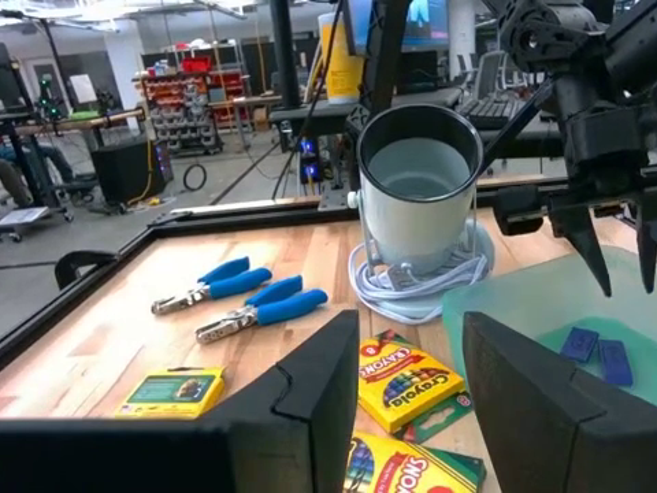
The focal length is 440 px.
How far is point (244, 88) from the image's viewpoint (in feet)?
14.70

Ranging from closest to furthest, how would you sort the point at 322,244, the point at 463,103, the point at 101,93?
the point at 322,244, the point at 463,103, the point at 101,93

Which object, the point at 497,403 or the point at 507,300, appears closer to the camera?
the point at 497,403

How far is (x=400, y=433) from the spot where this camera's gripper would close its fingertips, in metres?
0.22

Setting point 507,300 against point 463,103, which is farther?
point 463,103

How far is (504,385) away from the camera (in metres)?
0.08

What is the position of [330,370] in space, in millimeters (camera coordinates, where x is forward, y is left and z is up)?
(74, 0, -21)

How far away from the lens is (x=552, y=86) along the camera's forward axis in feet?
1.16

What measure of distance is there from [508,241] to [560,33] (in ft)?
0.96

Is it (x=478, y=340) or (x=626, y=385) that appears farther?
(x=626, y=385)

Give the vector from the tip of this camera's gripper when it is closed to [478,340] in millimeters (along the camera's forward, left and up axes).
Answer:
(-18, -11, 0)

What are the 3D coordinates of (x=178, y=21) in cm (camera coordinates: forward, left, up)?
(436.1, 141.4, 214.2)

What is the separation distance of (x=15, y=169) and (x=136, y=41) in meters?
1.64

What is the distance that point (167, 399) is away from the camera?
1.178 feet

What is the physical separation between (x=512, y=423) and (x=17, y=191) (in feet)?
14.59

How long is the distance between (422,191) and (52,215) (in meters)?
4.03

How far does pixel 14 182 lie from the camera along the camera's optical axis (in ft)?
12.16

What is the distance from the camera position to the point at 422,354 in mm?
358

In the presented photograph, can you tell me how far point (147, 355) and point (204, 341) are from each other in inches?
2.13

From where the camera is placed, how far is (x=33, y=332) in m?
0.49

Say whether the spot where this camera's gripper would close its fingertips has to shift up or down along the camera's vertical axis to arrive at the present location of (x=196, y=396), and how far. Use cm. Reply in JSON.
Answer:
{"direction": "down", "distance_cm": 9.7}

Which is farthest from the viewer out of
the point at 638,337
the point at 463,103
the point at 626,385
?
the point at 463,103

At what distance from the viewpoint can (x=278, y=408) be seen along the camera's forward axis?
0.203 feet

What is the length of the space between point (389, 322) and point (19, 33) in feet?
16.89

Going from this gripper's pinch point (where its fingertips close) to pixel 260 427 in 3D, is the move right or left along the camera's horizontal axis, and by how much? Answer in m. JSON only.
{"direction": "left", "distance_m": 0.027}

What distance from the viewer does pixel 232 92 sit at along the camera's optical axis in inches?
177.27

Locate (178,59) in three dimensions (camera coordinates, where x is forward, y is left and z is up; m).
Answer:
(4.372, 1.417, 1.781)
